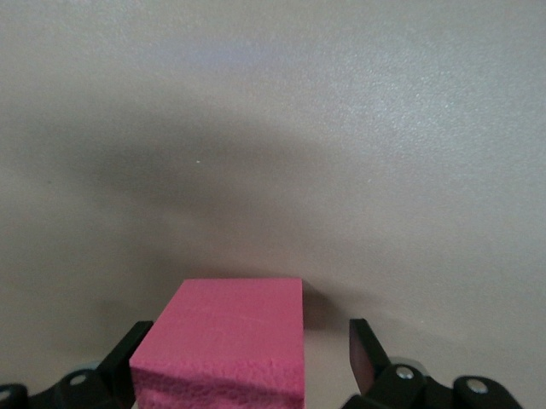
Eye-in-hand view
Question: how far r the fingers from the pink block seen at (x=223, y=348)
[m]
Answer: about 0.057 m

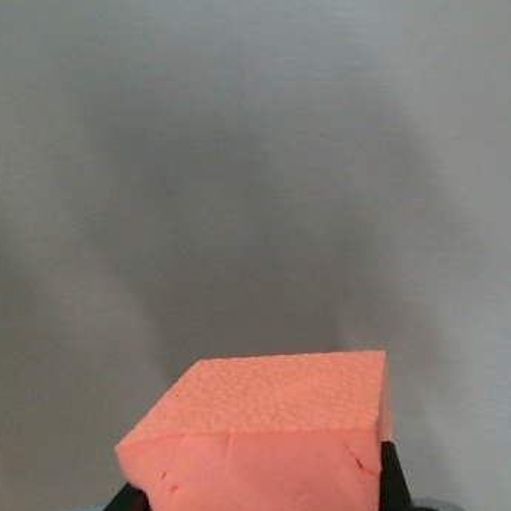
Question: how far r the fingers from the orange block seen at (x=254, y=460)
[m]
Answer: about 0.045 m

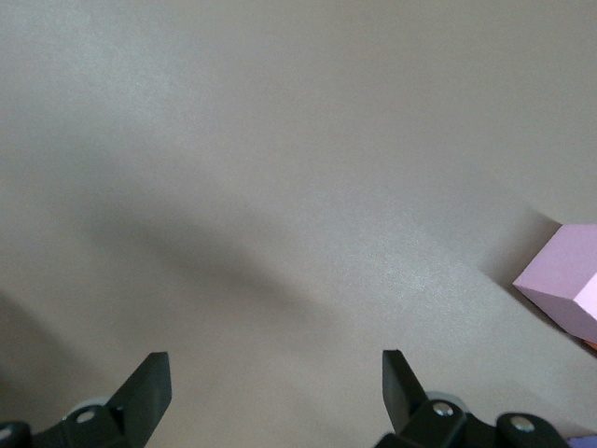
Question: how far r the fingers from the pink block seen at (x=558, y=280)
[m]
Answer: about 0.200 m

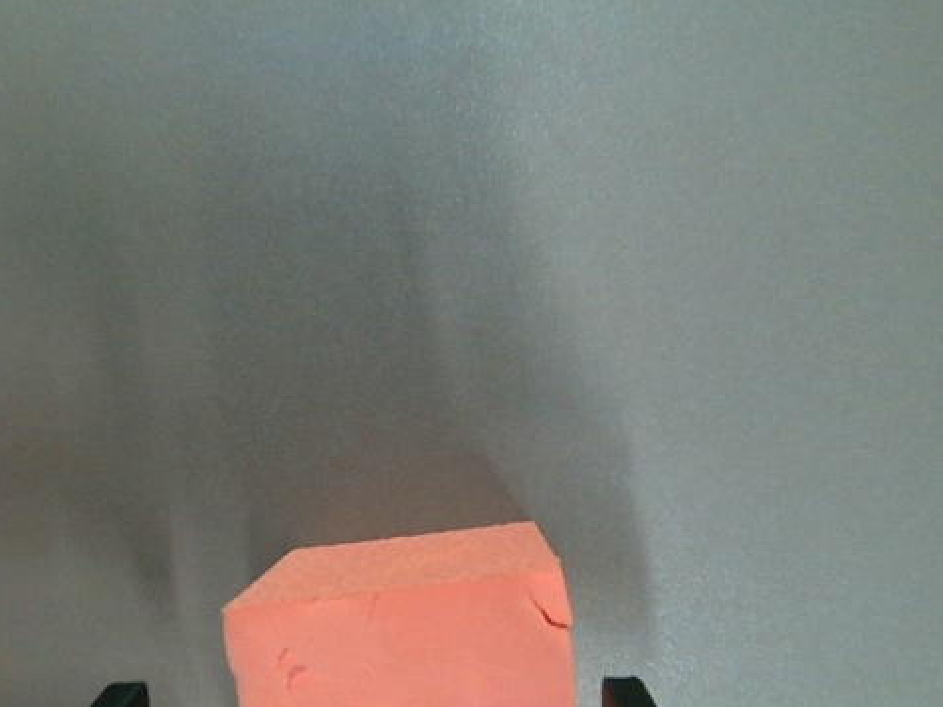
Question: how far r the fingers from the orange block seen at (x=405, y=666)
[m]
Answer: about 0.045 m

